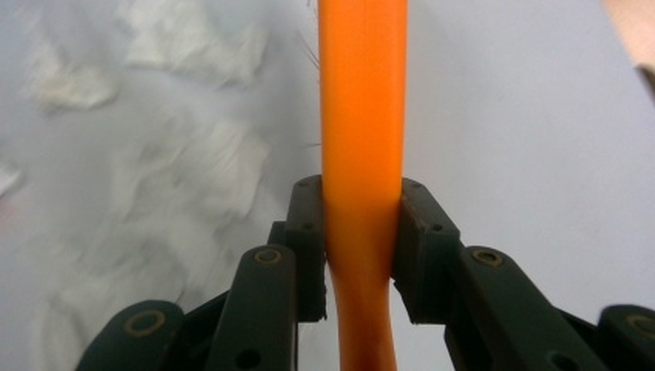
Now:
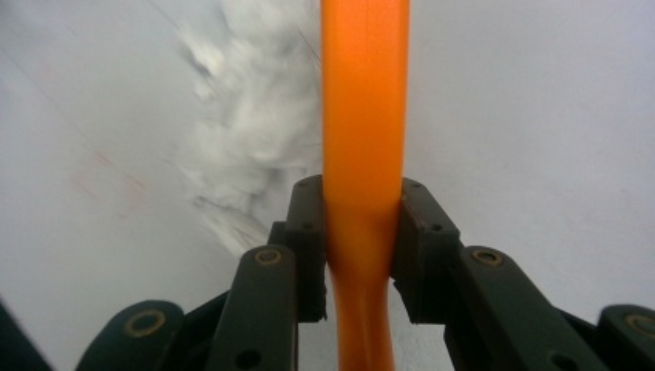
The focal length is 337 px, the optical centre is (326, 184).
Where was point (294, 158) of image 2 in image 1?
[185, 227]
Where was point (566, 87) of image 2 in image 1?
hidden
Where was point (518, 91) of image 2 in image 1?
hidden
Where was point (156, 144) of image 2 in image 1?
[36, 164]
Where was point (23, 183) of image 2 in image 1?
out of view
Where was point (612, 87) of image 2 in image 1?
hidden
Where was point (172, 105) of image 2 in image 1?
[67, 128]
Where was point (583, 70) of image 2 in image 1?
hidden
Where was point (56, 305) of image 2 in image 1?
out of view
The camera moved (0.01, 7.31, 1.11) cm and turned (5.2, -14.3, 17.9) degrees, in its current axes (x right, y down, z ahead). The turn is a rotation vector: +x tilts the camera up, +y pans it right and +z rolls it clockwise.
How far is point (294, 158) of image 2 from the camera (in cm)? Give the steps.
Same point in image 1: (185, 227)
Lens distortion: small
Corrected for the turn = (185, 227) rotated by (-5.2, 14.3, -17.9) degrees = (296, 282)
Shift in y = 282 − 158 = 124 px
Pixels from centre = 282 − 184 = 98 px
Depth = (focal length × move down − pixels from centre × move ahead) ÷ shift = (337 × 7.31 − 98 × 1.11) ÷ 124 = (2463.47 − 108.78) ÷ 124 = 2354.69 ÷ 124 = 19.0 cm
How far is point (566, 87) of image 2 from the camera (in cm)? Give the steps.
Same point in image 1: hidden, so can't triangulate
Estimated depth ≈ 17.3 cm
